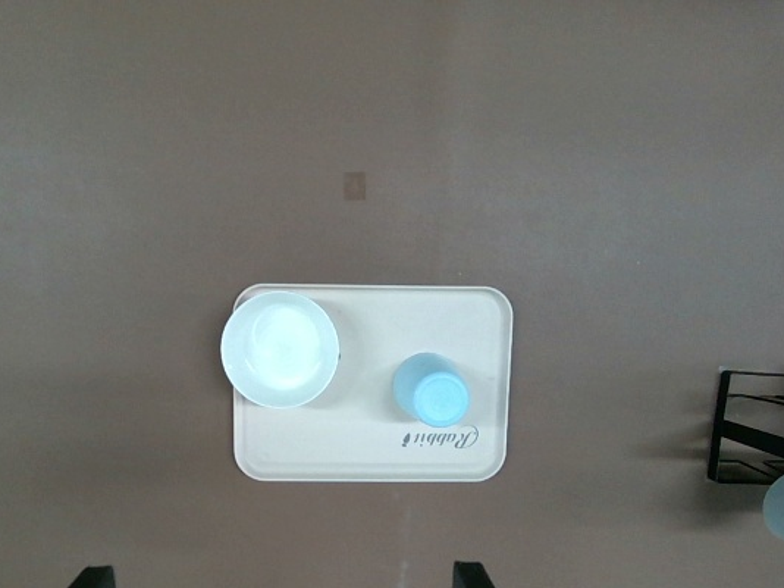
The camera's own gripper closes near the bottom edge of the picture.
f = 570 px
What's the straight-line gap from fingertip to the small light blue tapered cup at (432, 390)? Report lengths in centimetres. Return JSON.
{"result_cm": 40.5}
